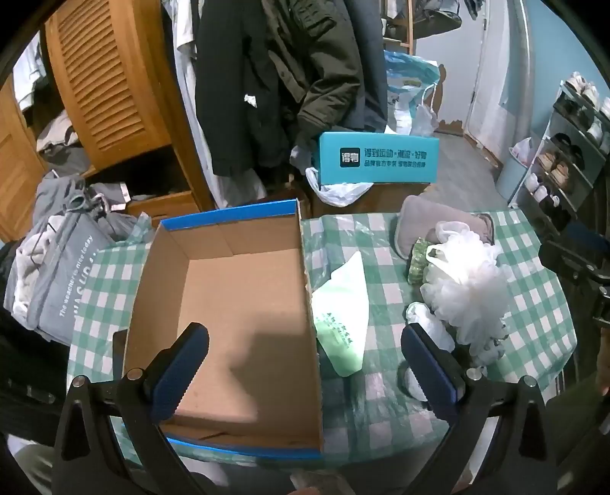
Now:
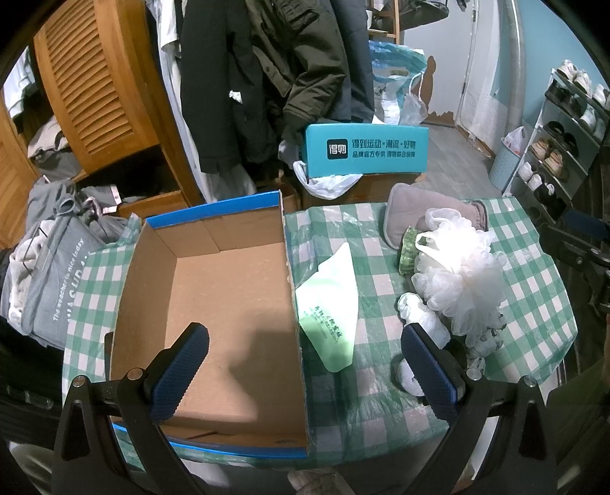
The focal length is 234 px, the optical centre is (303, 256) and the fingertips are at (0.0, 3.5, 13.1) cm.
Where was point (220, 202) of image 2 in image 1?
[237, 208]
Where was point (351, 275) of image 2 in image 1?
[362, 283]
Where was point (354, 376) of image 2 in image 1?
[363, 380]
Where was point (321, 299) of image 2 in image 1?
[333, 306]
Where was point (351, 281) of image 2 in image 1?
[362, 289]
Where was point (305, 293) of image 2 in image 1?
[318, 299]
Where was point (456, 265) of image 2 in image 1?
[464, 277]
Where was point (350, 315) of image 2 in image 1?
[360, 322]
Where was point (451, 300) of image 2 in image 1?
[457, 310]
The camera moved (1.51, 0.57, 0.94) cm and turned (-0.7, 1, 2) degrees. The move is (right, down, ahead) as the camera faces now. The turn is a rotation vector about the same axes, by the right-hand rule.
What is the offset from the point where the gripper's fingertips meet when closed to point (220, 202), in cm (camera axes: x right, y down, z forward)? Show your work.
In image 1: (237, 208)
Lens distortion: too large to triangulate
Depth by eye ≈ 30.5 cm
Right of the camera ≈ -11.6 cm
Down from the camera ≈ -7.5 cm
Offset = (right, down, depth) − fingertips = (-11.6, -7.5, 30.5) − (0.0, 3.5, 13.1) = (-11.6, -11.0, 17.4) cm
Would the fingertips close on that exact spot? no
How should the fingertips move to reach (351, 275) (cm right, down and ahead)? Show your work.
In image 1: (362, 283)
Lens distortion: small
Corrected for the turn = (362, 283) rotated by (0.7, -1, -2) degrees = (358, 278)
Parallax in x = 358 − 351 = 7 px, too small to triangulate
Depth by eye ≈ 34.0 cm
Right of the camera = (x − centre x) × depth ÷ focal length = (351 − 303) × 34.0 ÷ 234 = 7.0 cm
Down from the camera = (y − centre y) × depth ÷ focal length = (275 − 256) × 34.0 ÷ 234 = 2.8 cm
Offset = (right, down, depth) − fingertips = (7.0, 2.8, 34.0) − (0.0, 3.5, 13.1) = (7.0, -0.7, 20.9) cm
Would the fingertips close on that exact spot? no
